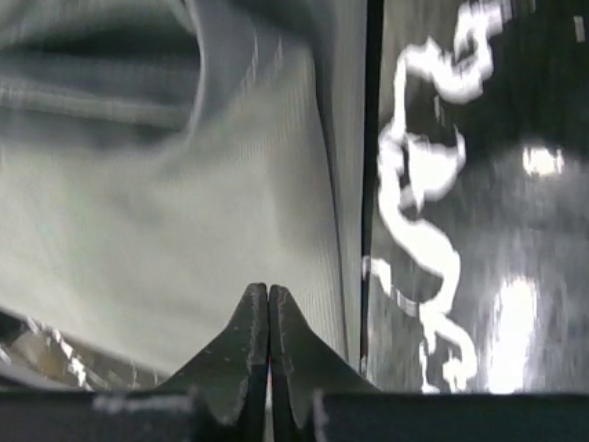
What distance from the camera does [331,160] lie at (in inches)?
6.36

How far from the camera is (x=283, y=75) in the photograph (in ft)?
0.46

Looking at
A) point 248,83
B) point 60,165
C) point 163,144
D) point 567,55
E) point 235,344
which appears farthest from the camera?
point 60,165

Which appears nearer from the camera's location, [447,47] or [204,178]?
[447,47]

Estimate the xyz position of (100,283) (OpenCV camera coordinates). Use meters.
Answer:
(-0.085, 0.027, 0.232)

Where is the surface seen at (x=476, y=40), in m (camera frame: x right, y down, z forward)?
(0.042, -0.042, 0.126)

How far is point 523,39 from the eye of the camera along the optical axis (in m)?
0.12

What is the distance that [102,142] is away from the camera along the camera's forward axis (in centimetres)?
16.9

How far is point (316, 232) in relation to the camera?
172mm

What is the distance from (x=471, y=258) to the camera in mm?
162

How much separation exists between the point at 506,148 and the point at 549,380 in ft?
0.28

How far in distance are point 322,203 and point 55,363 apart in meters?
0.26

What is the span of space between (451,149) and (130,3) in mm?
96

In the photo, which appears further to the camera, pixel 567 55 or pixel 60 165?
pixel 60 165

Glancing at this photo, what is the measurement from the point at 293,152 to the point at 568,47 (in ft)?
0.24

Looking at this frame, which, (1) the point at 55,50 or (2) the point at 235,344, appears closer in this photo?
(2) the point at 235,344

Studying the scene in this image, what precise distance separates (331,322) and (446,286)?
44mm

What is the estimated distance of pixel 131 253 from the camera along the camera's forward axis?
211 millimetres

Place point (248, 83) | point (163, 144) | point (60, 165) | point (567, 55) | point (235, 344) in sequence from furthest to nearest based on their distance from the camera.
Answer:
point (60, 165) > point (163, 144) > point (248, 83) > point (567, 55) > point (235, 344)

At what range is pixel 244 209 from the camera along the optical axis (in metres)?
0.17

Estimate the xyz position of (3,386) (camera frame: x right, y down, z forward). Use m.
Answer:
(-0.227, 0.129, 0.408)

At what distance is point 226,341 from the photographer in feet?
0.33
